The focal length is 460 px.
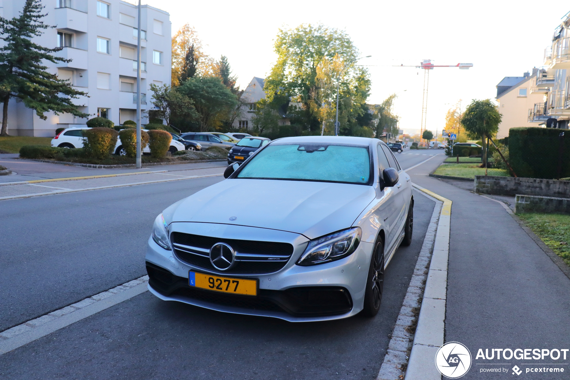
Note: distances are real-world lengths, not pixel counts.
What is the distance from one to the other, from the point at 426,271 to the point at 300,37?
51.6 meters

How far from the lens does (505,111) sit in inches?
2771

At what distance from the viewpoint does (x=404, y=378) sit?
288 cm

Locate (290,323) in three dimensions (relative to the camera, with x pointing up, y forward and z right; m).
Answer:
(-1.08, 3.71, 0.04)

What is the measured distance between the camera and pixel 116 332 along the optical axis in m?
3.47

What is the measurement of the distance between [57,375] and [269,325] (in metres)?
1.53

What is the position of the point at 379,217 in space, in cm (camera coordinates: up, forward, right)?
(-24, 410, 85)

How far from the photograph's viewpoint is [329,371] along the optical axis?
9.77 feet

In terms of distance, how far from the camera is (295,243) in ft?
10.6

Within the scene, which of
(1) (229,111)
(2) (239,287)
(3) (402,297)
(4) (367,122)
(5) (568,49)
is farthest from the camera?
(4) (367,122)

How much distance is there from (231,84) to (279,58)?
11.1 m

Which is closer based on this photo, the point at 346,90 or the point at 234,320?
the point at 234,320

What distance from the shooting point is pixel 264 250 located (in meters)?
3.27

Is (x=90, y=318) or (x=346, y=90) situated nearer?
(x=90, y=318)

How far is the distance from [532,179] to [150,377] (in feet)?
43.0

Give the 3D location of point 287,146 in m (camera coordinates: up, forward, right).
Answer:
(0.51, 5.36, 0.03)

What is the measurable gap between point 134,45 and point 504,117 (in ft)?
180

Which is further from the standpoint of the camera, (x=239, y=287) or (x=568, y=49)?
(x=568, y=49)

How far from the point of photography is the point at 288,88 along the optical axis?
182 feet

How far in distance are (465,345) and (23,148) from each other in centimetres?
2155

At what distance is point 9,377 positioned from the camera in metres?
2.79

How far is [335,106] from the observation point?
5228 centimetres

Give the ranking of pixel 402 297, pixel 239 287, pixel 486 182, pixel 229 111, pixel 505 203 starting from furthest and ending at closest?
pixel 229 111 > pixel 486 182 > pixel 505 203 > pixel 402 297 > pixel 239 287
